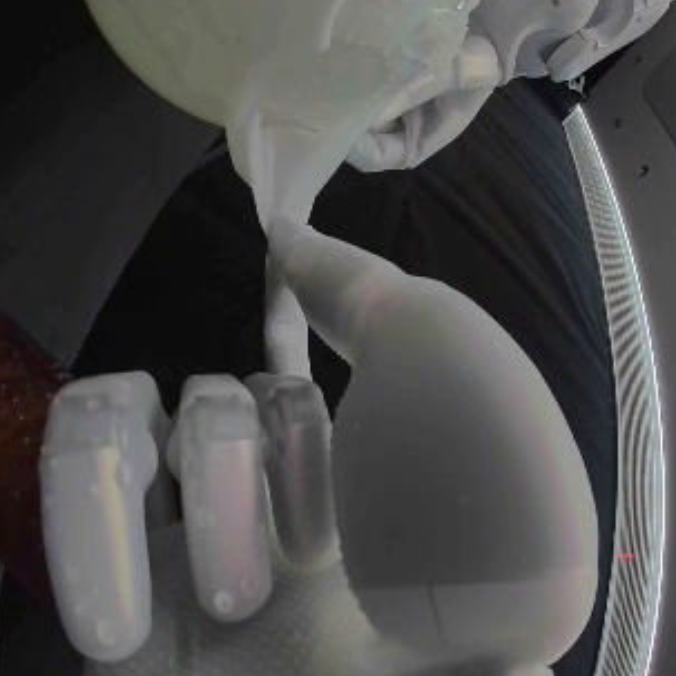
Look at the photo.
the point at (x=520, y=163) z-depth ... 120.4 cm
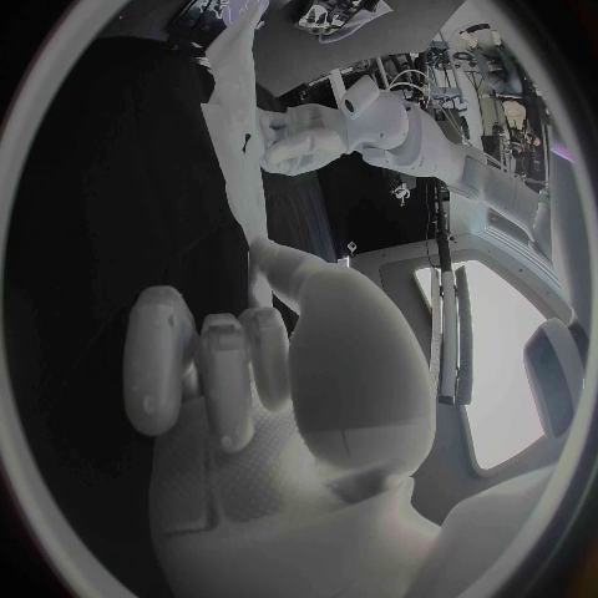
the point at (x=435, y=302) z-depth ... 44.5 cm
